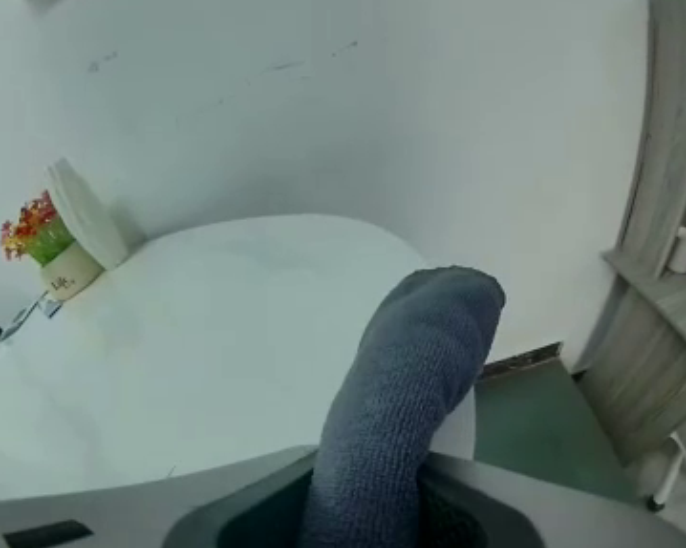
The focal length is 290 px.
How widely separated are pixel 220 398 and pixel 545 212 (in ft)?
2.118

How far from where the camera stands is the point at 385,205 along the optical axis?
510mm

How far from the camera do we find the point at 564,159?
17.94 inches

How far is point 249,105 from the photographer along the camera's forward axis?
1.340 feet

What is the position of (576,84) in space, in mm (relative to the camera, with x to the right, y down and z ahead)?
(396, -347, 377)

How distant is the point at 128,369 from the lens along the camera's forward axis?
220 mm

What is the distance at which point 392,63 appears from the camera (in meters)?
0.382

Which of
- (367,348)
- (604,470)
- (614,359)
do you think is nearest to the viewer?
(367,348)

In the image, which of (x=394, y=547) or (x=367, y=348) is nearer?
(x=394, y=547)

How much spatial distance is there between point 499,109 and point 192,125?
1.620 feet

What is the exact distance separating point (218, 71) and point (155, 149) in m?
0.166

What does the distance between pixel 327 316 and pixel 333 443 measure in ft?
0.418

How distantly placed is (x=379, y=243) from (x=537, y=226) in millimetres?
469

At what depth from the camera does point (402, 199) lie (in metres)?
0.505

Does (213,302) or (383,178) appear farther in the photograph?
(383,178)

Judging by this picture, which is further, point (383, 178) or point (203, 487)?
point (383, 178)

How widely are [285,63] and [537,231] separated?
0.567 m

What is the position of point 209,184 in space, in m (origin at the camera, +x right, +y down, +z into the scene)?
(-0.229, -0.157, 0.472)

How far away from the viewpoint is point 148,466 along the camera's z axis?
0.138 m

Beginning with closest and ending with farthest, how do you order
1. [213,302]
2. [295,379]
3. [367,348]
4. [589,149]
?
1. [367,348]
2. [295,379]
3. [213,302]
4. [589,149]

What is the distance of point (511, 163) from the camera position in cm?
46.6

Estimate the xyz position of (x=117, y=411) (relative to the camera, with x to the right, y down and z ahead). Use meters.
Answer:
(-0.182, 0.103, 0.181)

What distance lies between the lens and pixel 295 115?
1.383 feet
